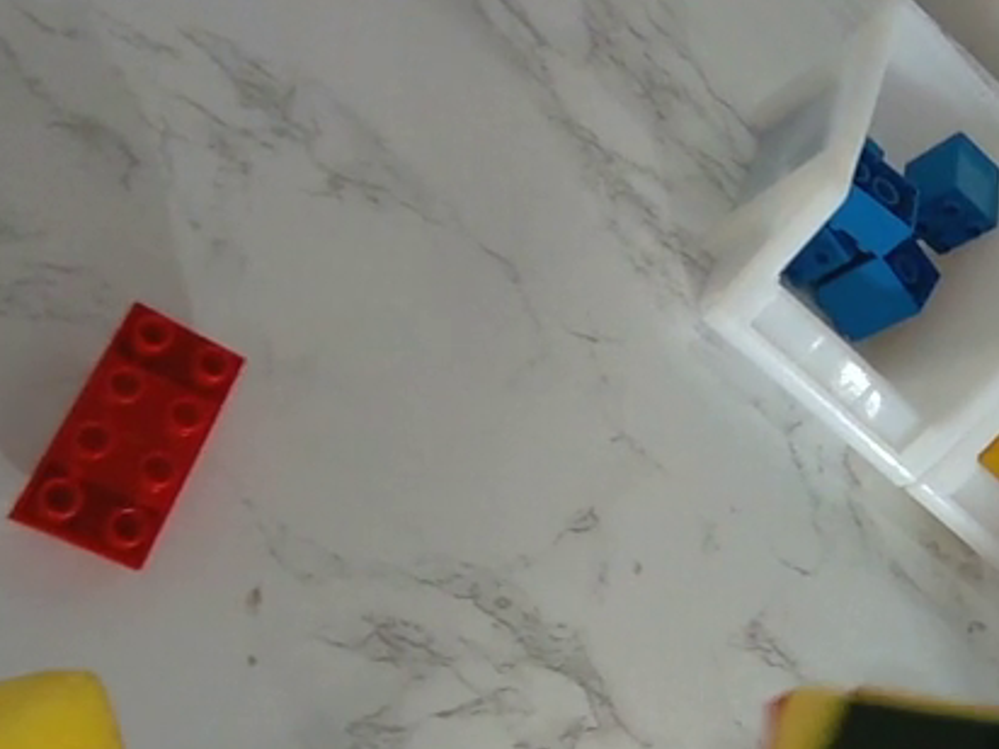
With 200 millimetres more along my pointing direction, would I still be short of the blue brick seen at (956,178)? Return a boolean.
true
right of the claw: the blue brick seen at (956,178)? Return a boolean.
true
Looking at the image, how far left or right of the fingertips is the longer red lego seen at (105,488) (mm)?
118 to the left
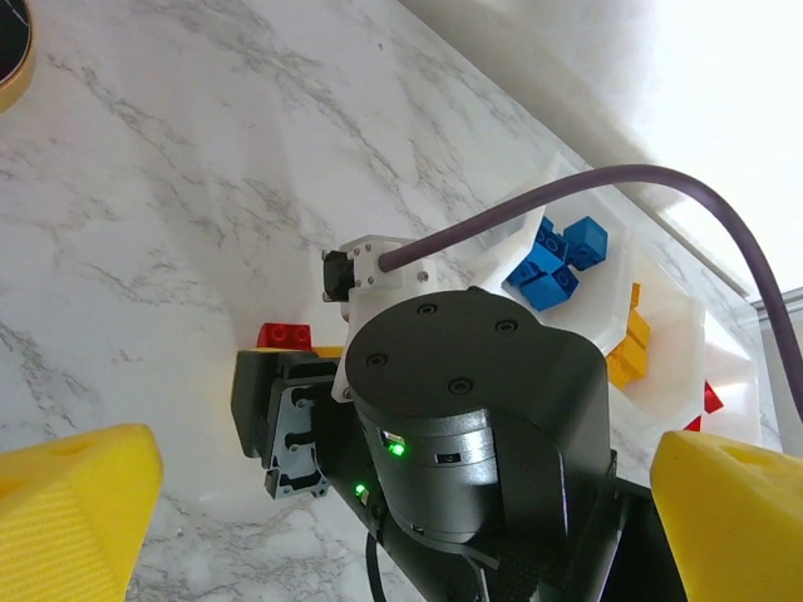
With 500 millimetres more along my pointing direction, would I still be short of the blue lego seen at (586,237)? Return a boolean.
false
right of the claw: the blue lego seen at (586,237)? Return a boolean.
true
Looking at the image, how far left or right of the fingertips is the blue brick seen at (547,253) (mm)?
125 to the right
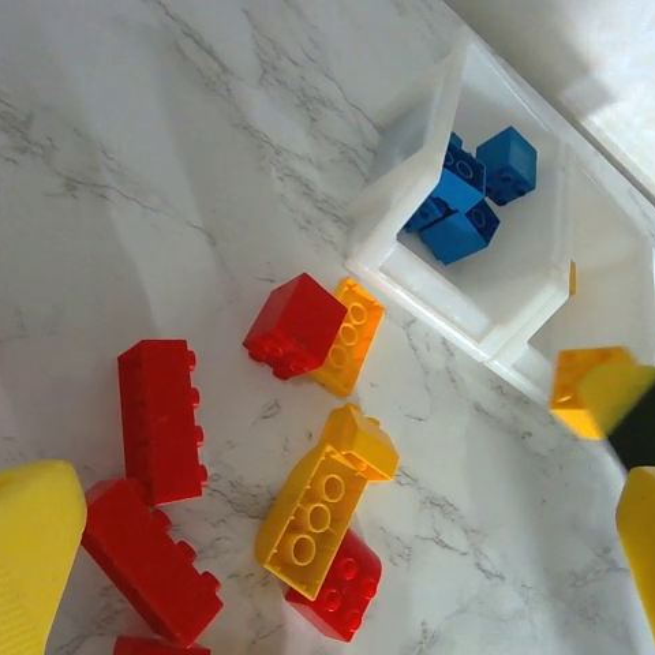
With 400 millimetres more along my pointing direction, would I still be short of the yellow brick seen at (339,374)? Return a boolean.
false
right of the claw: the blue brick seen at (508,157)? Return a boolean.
true
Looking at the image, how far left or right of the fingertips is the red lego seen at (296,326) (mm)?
27 to the left
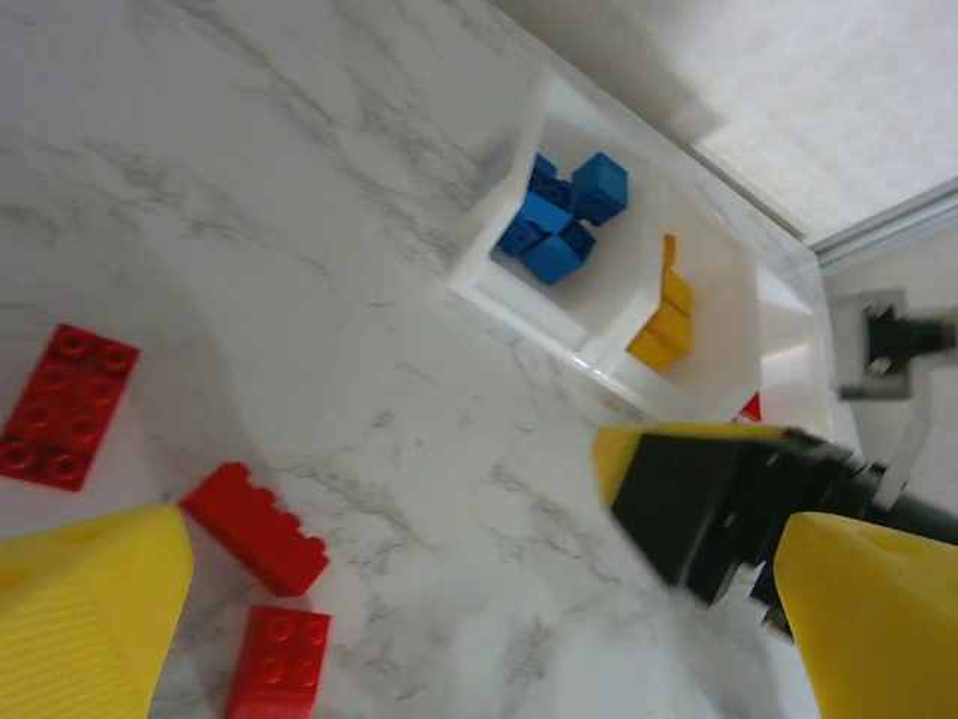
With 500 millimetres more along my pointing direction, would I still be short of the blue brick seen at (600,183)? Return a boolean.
false
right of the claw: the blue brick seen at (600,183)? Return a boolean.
true
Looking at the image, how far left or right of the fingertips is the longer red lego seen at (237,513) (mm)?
103 to the left
